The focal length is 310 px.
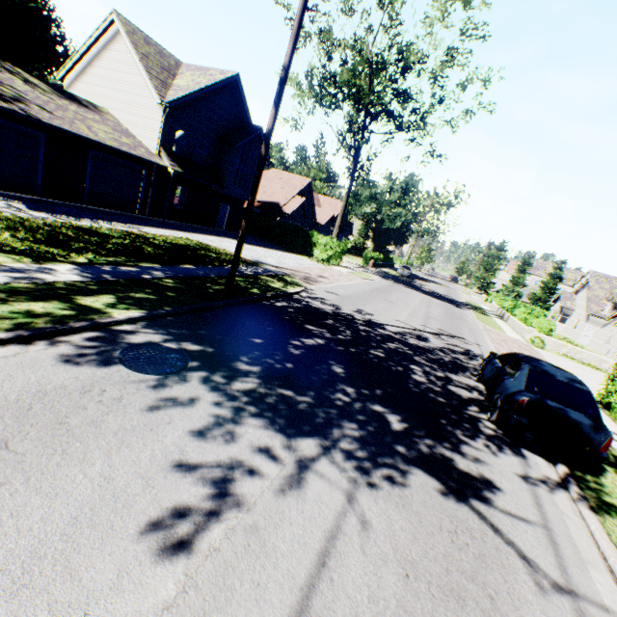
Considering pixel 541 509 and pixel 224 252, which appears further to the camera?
pixel 224 252

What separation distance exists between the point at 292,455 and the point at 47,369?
369 cm

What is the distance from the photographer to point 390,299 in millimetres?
20750

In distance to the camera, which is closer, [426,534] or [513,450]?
[426,534]

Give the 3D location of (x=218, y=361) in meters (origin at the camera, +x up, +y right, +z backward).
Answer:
(-1.04, -1.78, -6.10)

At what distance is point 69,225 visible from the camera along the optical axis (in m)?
12.1

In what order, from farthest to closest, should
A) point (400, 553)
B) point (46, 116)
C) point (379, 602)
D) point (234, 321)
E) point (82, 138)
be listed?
point (82, 138), point (46, 116), point (234, 321), point (400, 553), point (379, 602)

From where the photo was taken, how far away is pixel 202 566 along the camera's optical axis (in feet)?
8.92

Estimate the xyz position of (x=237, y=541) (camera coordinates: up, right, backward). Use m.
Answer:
(-2.27, -0.69, -3.01)

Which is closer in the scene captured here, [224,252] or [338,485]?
[338,485]

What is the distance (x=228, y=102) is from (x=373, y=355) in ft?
76.0

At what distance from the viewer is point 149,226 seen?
1775cm

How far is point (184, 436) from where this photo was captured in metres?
4.03

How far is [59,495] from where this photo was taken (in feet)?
9.48

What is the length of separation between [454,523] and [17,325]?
714 centimetres

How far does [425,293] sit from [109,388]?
31669 mm

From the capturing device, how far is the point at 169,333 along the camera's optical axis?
6.55 m

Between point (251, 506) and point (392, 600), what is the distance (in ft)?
5.34

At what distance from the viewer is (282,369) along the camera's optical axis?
660cm

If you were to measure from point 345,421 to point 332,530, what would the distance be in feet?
7.10

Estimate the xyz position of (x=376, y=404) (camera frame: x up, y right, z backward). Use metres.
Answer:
(-2.02, 1.43, -6.48)

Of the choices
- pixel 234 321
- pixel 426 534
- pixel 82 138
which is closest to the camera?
pixel 426 534

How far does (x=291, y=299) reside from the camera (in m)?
12.5
